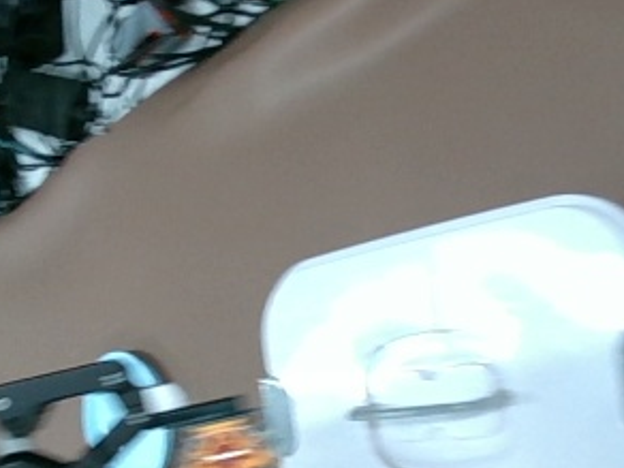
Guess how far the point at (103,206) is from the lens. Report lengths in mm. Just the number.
1120
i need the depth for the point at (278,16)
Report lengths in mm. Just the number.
889
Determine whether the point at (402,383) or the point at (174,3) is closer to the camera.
point at (402,383)
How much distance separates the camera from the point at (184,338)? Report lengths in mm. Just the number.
995
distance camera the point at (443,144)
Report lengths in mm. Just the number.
737
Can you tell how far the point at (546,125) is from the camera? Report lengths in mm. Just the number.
668
